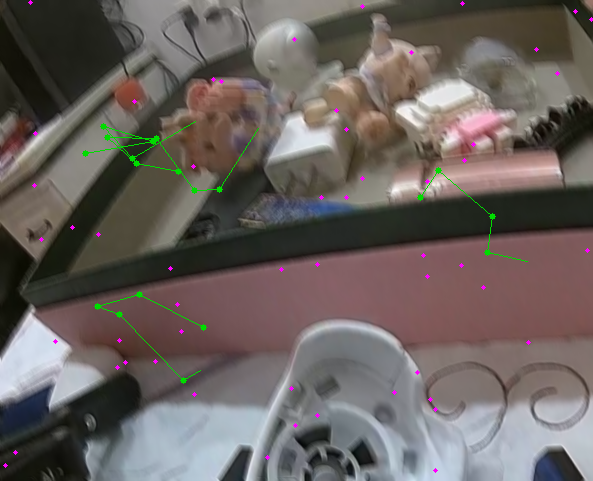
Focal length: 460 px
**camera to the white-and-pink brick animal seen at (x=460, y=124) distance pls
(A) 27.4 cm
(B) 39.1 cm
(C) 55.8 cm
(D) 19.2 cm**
D

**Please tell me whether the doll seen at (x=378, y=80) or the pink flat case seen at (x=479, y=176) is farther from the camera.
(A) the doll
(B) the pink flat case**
A

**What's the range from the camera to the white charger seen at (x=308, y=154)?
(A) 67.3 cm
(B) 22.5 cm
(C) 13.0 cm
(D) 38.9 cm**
B

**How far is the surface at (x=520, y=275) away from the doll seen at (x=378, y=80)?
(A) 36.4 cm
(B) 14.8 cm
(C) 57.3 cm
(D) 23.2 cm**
B

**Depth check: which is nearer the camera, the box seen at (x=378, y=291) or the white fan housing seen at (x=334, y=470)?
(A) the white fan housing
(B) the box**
A

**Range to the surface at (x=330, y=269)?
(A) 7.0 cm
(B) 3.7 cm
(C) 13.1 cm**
C

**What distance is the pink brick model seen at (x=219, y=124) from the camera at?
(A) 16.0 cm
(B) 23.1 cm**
B

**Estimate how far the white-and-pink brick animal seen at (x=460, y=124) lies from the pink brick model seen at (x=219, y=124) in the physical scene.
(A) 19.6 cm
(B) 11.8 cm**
B

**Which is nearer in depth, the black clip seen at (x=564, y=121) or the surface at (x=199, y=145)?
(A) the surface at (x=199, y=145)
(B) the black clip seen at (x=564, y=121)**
B

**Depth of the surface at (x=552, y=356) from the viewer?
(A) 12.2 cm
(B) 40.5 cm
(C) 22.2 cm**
A

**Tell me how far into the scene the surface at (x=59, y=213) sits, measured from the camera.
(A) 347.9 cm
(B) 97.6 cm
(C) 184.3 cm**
B

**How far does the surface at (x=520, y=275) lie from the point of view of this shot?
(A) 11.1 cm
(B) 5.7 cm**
A

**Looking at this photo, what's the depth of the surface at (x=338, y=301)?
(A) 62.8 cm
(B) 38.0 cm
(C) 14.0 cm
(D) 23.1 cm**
C

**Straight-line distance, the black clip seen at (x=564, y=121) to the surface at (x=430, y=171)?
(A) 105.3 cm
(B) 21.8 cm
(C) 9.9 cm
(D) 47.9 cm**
C

